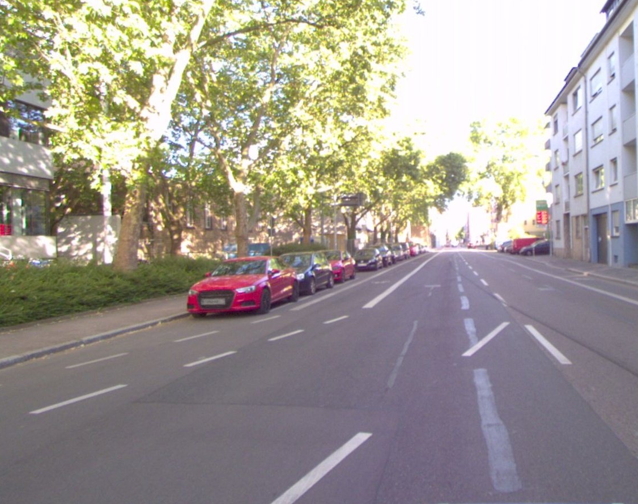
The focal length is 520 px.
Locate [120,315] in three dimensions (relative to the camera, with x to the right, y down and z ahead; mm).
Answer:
(-4656, 1597, 14718)

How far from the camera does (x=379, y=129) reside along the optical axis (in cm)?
3108

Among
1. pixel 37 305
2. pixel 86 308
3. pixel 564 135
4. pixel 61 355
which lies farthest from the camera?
pixel 564 135

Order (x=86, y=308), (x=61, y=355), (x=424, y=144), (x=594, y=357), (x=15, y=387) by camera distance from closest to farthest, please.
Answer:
(x=594, y=357) → (x=15, y=387) → (x=61, y=355) → (x=86, y=308) → (x=424, y=144)

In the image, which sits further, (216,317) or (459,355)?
(216,317)

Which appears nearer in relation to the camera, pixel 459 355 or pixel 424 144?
pixel 459 355

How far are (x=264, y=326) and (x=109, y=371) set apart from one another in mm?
3914

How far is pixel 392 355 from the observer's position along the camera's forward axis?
25.5 feet

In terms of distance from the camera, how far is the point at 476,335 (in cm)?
890

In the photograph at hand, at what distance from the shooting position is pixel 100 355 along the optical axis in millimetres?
10148

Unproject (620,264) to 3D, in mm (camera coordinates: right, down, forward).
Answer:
(15618, 654, 23716)

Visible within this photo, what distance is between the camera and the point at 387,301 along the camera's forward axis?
591 inches

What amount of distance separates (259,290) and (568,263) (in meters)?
25.3

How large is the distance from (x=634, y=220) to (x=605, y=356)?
18.9 m

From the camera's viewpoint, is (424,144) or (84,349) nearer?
(84,349)

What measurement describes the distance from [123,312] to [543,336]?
11064mm

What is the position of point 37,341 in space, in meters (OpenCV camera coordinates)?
(-5.01, 1.68, 11.41)

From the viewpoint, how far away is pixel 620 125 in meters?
23.1

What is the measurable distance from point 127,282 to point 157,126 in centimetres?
457

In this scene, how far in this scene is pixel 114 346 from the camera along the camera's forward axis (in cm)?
1116

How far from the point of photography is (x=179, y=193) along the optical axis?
1675 inches

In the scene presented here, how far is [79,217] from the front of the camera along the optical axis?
4228 cm

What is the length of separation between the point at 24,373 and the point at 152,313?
5799 millimetres
